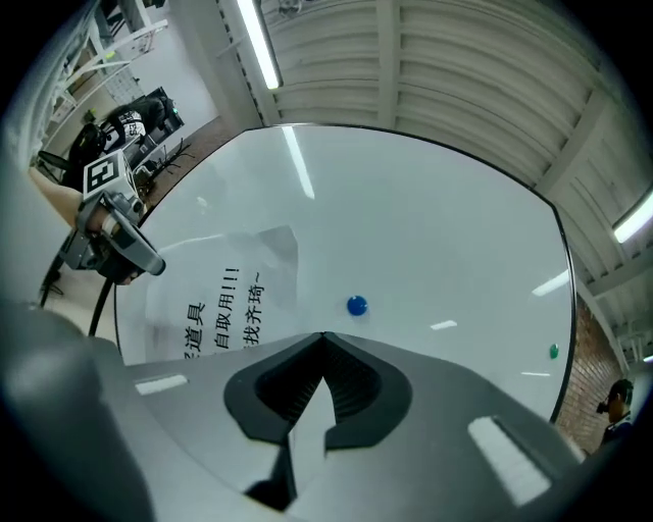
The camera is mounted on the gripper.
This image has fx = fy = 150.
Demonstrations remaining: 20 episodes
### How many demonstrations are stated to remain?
20 episodes

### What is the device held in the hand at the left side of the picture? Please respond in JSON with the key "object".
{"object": "handheld gripper"}

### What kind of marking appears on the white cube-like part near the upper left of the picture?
It bears a black-and-white square fiducial marker pattern.

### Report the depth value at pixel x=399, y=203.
about 0.189 meters

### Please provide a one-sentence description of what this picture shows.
A wide-angle view from a gripper shows a large glossy white board with a sheet of paper and small round objects on it, in a room with a white ribbed ceiling and strip lights.

